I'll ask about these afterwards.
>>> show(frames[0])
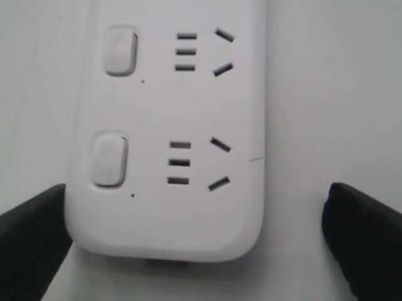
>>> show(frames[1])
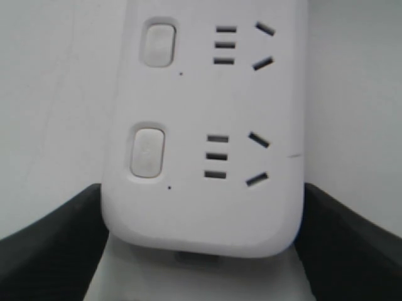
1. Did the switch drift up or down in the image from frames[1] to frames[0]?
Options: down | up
up
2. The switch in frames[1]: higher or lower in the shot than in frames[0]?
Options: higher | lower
lower
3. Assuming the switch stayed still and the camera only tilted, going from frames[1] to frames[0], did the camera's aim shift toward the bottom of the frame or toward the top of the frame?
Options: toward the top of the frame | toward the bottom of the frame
toward the bottom of the frame
